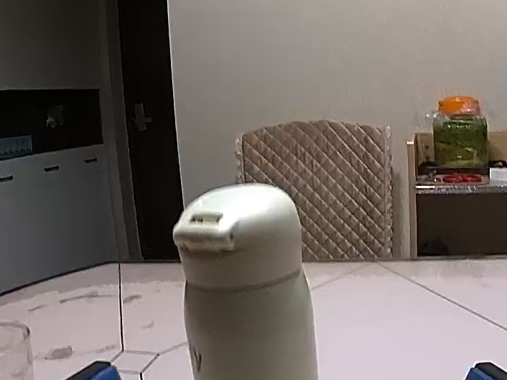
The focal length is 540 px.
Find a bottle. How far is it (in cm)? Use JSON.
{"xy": [255, 353], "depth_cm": 25.2}
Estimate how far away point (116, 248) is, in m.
3.296
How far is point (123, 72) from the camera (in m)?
3.226
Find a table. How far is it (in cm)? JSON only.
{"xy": [447, 332], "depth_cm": 52.8}
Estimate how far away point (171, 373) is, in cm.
49.4
